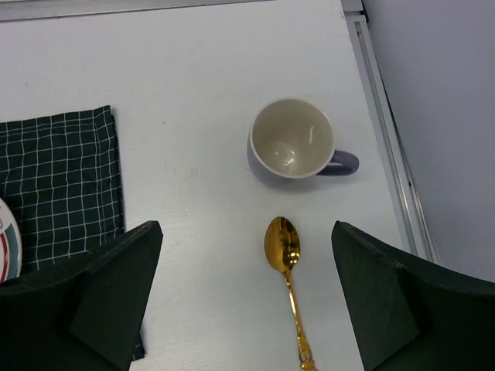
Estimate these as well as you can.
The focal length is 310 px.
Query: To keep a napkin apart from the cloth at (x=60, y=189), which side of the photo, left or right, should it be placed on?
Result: right
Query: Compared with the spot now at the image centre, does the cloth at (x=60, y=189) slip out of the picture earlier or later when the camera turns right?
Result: earlier
